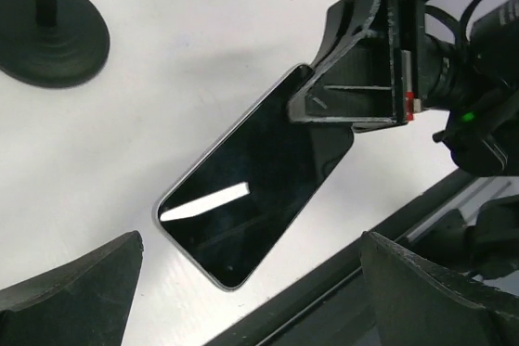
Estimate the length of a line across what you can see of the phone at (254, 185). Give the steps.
Physical size ~ 10.9 cm
Edges: (187, 256), (310, 127)
Apparent size = sqrt((310 - 187)**2 + (256 - 127)**2) = 178 px
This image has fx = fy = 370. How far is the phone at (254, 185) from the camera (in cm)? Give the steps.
Depth = focal length * physical size / apparent size = 370 * 10.9 / 178 = 22.7 cm
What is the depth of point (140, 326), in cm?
31.9
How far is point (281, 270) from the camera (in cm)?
40.2
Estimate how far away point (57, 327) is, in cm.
8.7
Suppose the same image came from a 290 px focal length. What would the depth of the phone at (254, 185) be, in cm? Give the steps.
Depth = focal length * physical size / apparent size = 290 * 10.9 / 178 = 17.8 cm
